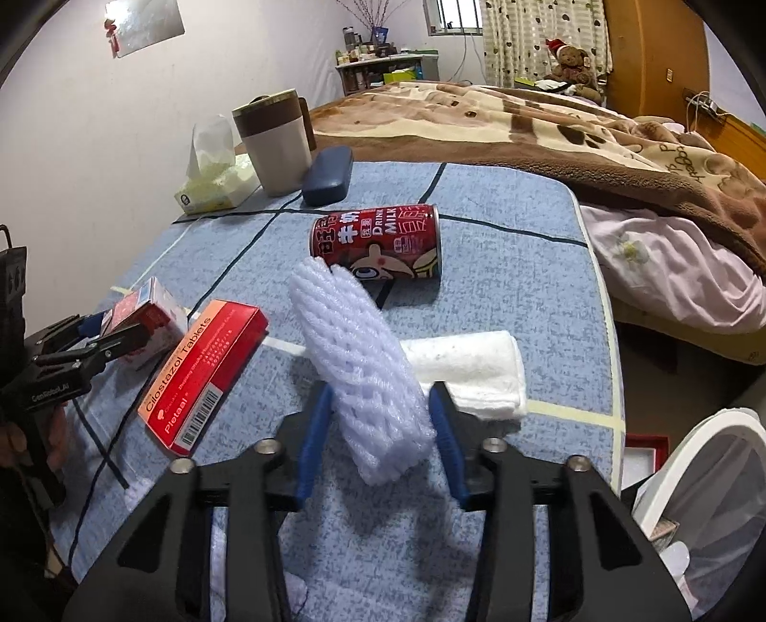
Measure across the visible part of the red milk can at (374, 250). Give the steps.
Real span ≈ 4.8 cm
Opposite edges: (373, 208), (376, 280)
Apparent span = √((376 - 373)² + (280 - 208)²) = 72 px
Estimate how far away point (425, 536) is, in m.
0.106
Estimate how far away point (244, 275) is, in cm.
25.1
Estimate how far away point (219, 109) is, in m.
1.080
